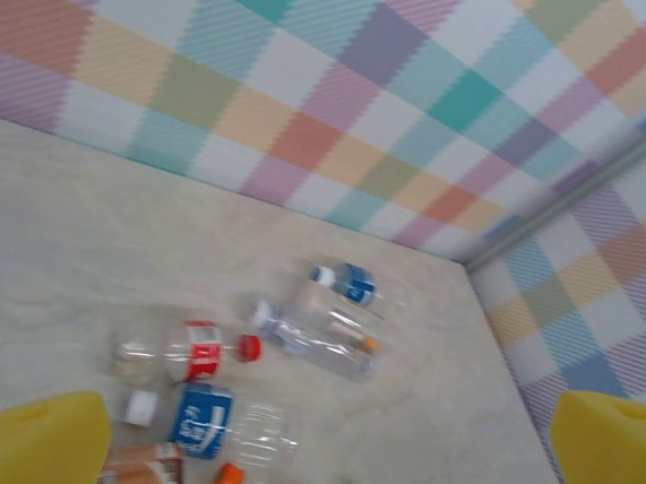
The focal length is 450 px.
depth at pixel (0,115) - 53 cm.
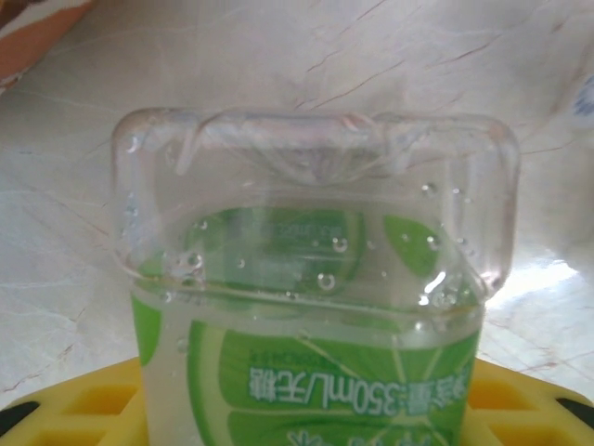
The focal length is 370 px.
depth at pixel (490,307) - 10 cm.
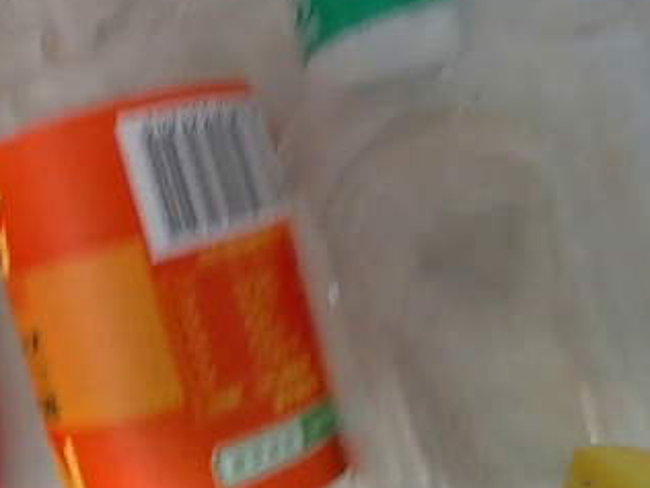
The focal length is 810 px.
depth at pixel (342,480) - 15 cm.
